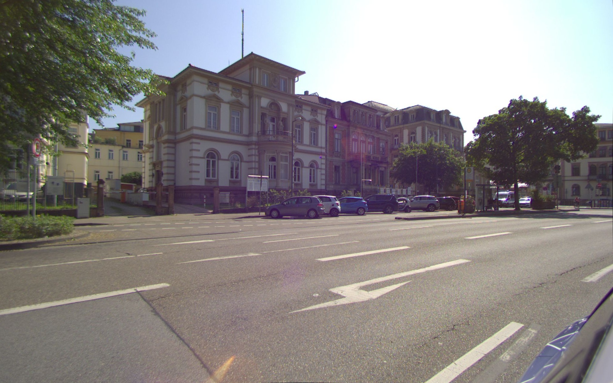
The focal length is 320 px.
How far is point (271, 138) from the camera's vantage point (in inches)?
1332

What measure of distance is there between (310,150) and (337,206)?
609 inches

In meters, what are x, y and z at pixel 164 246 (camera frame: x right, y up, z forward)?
(-3.91, -1.60, 8.97)

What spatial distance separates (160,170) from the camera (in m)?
32.0

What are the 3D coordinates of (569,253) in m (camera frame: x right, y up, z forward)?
(6.44, -1.52, 7.66)

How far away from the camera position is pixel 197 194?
28151 mm

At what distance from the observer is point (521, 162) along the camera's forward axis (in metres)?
30.0

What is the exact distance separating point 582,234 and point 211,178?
25984 millimetres

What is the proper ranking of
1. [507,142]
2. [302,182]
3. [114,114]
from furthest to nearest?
1. [302,182]
2. [507,142]
3. [114,114]

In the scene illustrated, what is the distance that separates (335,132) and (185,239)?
106 feet

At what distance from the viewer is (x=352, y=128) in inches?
1681

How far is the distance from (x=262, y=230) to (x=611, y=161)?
84994 mm

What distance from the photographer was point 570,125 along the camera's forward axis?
27.5 m

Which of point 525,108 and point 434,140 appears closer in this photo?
point 525,108

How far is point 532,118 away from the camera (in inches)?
1176

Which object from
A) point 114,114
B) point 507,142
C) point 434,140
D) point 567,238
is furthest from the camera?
point 434,140

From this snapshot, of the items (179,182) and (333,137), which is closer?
(179,182)

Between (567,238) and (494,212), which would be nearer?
(567,238)

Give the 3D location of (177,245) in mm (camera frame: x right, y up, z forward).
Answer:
(-3596, -1601, 9141)

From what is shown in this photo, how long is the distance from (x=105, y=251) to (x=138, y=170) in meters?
58.2

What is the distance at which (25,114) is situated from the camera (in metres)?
12.0

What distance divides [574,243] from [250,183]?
68.1ft

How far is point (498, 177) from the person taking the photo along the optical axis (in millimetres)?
32028
